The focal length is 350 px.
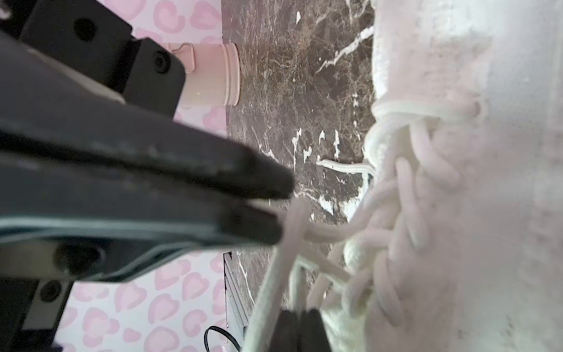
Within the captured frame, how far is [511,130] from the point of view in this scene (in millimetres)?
86

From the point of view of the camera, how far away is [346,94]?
227 millimetres

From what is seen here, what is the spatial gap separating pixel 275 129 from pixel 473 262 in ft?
0.97

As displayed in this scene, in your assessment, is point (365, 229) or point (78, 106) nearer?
point (78, 106)

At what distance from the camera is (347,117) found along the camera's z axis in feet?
0.75

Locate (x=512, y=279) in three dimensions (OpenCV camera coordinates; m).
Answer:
(0.061, 0.025, 0.092)

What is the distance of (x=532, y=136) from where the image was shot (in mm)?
83

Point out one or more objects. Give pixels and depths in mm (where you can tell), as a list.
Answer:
- shoe [528,141]: 84 mm
- white lace [340,230]

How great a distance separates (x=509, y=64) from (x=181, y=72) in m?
0.10

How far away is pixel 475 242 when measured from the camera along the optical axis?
0.10 m

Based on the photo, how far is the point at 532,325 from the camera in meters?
0.09

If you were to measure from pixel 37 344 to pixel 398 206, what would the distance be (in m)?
0.11

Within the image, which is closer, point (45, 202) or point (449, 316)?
point (45, 202)

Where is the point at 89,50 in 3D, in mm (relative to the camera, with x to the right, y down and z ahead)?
(-61, -38, 110)

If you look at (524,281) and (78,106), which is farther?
(524,281)

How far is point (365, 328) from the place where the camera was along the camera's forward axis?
106mm

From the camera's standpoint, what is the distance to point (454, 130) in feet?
0.31

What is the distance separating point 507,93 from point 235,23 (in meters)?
0.49
